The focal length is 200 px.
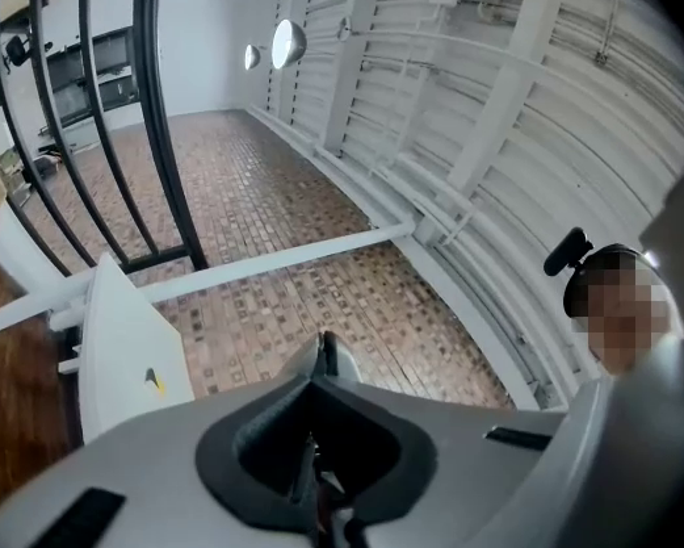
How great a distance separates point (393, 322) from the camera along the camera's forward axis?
1413 mm

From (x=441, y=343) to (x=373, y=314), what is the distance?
0.580 m

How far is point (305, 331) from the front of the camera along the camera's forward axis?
1.185 meters

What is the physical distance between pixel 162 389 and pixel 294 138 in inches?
158.07

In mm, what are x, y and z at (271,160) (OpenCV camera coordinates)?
(-981, -1642, 2507)

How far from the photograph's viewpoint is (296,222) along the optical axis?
1789 millimetres

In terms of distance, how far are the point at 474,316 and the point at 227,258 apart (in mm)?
2160

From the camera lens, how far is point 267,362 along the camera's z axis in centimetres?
100.4

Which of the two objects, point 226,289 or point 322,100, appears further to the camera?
point 322,100

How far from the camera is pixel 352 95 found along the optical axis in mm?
2443

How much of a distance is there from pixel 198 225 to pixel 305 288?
3.701 feet

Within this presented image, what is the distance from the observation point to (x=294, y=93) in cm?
357.4

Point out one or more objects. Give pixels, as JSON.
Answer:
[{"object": "point", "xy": [324, 350]}]

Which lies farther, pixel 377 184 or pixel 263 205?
pixel 377 184

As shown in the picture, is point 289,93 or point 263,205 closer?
point 263,205

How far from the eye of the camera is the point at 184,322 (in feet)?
3.154

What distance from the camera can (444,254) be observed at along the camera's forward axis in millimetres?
2349

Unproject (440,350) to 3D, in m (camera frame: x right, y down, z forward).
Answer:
(0.732, 0.554, 1.374)
